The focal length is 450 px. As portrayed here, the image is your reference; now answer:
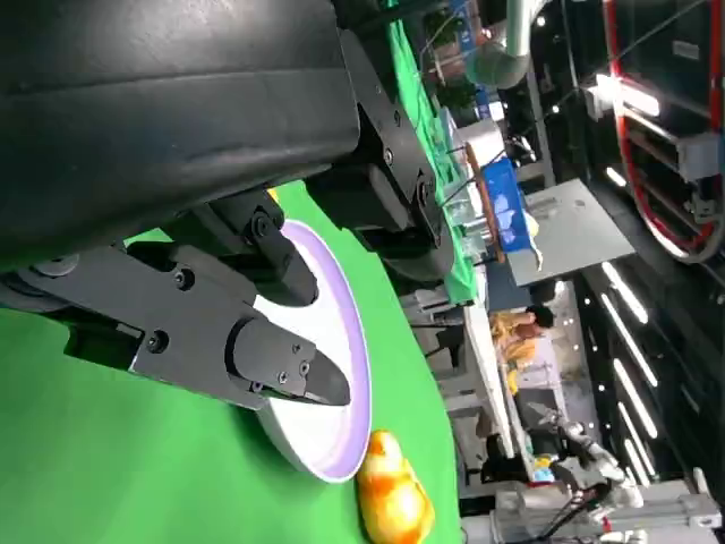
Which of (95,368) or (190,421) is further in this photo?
(190,421)

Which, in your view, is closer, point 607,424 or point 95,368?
point 95,368

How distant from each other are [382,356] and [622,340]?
5.738m

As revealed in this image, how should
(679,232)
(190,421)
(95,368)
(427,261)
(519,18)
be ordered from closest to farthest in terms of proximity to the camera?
1. (427,261)
2. (95,368)
3. (190,421)
4. (519,18)
5. (679,232)

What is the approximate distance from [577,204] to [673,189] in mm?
4495

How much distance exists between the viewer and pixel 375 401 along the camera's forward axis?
488mm

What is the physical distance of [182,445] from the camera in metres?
0.213

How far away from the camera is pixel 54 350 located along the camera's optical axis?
0.166m

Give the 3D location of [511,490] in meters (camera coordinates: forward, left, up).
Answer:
(2.669, -0.860, -1.310)

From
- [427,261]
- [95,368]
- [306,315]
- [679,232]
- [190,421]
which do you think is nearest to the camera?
[427,261]

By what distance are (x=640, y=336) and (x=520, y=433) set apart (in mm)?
3575

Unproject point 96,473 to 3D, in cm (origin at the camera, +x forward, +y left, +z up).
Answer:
(16.8, 10.4, -7.6)

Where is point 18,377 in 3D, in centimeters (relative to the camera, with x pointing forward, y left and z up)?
(15.1, 12.0, -3.6)

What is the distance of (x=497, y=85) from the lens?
1523 millimetres

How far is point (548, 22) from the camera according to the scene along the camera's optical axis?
210.28 inches

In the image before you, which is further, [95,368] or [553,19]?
[553,19]

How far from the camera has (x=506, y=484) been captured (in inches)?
112.17

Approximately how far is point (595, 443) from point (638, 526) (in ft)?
1.829

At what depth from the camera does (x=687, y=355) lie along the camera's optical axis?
16.363 feet

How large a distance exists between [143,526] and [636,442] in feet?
20.663

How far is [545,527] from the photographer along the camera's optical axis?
240.9cm

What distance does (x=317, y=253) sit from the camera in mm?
396
